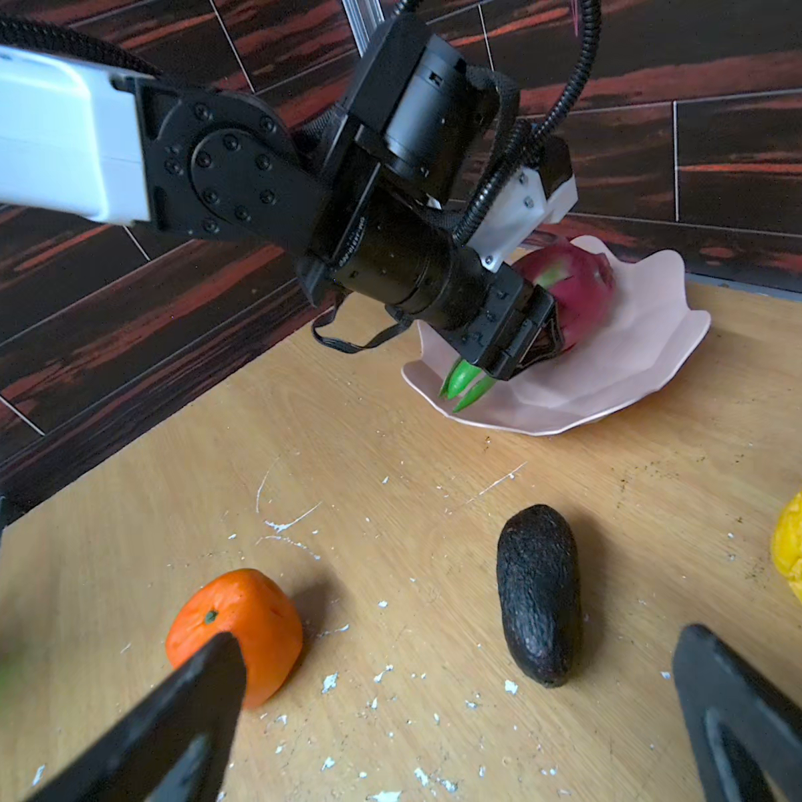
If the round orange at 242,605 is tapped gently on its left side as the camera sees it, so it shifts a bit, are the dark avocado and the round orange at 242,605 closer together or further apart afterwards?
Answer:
closer together
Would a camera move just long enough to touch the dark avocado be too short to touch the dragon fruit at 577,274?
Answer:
yes
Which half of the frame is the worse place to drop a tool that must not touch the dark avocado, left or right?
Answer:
right
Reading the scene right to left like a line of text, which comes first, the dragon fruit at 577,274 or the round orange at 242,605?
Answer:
the dragon fruit
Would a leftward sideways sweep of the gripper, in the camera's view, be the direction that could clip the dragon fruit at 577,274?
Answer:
no
